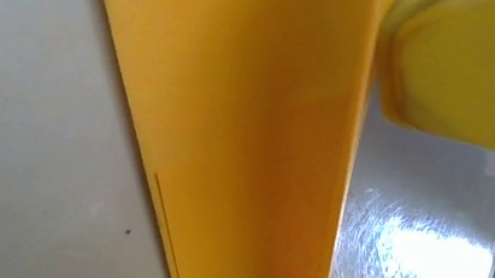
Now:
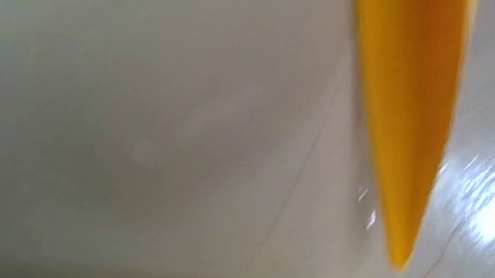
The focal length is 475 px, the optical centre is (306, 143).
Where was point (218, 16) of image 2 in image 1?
out of view
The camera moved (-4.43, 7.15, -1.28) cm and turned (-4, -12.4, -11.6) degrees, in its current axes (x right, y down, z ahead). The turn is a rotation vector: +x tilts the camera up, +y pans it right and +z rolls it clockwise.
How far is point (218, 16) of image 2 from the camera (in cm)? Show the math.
Same point in image 1: out of view, so can't triangulate
Depth ≈ 6.4 cm
